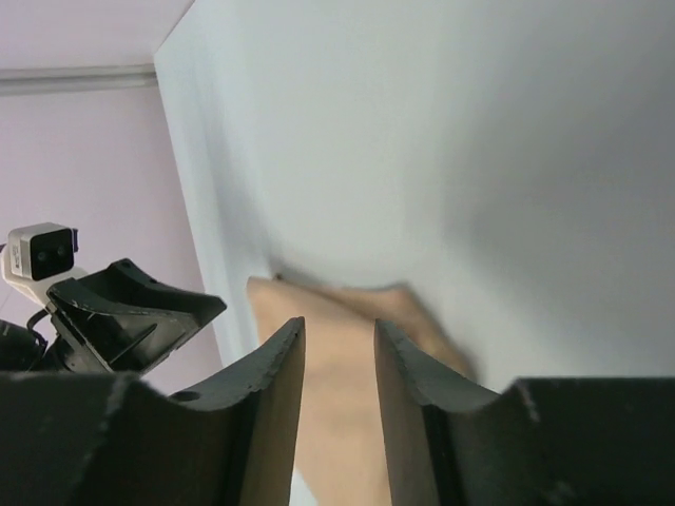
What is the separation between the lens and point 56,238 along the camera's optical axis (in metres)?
0.360

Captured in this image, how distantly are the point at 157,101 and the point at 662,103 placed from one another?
761 millimetres

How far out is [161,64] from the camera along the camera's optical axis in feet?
1.949

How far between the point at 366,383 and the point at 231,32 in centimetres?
31.3

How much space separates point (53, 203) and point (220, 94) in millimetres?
430

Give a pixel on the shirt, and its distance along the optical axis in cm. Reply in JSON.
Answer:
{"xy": [422, 327], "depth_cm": 21.5}

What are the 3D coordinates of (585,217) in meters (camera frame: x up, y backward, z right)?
(0.018, -0.133, 0.082)

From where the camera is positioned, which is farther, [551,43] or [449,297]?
[449,297]

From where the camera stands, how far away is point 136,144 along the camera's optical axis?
2.310ft

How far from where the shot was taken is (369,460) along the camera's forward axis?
261 millimetres

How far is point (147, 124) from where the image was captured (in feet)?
2.313

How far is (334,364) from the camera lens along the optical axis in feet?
0.902

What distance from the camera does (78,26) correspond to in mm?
444

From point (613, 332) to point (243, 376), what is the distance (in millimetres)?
120

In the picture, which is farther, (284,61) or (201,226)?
(201,226)

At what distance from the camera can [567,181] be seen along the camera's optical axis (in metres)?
0.135

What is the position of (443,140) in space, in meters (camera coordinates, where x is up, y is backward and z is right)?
(0.057, -0.178, 0.046)

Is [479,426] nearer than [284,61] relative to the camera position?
Yes
